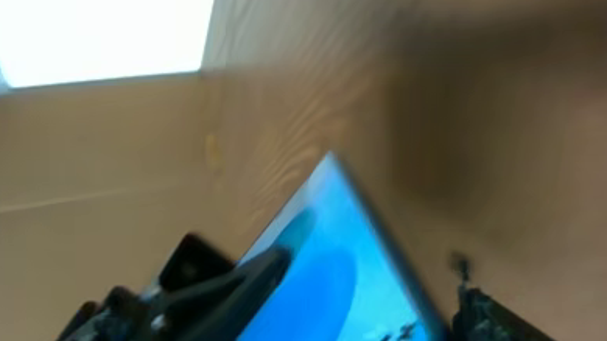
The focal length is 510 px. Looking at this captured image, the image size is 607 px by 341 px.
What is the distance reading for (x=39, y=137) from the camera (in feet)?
2.752

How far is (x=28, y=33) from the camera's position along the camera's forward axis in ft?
2.428

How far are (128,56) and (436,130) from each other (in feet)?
2.352

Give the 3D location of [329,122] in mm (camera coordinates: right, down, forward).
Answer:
(21, -40, 419)

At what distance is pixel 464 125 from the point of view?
0.261 m

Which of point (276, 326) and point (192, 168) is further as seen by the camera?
point (192, 168)

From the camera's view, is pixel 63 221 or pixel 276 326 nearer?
pixel 276 326

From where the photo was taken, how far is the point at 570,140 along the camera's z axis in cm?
20.3

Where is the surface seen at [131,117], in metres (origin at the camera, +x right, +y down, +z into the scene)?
(-0.312, -0.096, 0.896)

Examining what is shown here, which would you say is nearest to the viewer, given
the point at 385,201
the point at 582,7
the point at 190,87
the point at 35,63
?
the point at 582,7

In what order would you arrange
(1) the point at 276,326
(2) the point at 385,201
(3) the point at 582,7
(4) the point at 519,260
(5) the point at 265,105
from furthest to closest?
(5) the point at 265,105 > (2) the point at 385,201 > (4) the point at 519,260 > (3) the point at 582,7 > (1) the point at 276,326

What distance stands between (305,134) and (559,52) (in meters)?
0.290

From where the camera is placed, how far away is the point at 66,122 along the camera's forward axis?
85.8 centimetres

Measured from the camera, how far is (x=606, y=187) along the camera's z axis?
19.1 centimetres

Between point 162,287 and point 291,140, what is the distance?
29.1cm

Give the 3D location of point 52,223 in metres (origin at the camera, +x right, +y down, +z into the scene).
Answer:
(-0.419, 0.088, 0.814)

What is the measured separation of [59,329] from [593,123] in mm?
819

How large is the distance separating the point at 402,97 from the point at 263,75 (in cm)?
28.8

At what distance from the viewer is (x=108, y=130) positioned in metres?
0.878

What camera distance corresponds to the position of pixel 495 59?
23.3 centimetres

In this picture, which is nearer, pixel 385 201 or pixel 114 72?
pixel 385 201

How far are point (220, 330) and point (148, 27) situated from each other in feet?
2.374

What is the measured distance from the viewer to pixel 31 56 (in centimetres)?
79.8
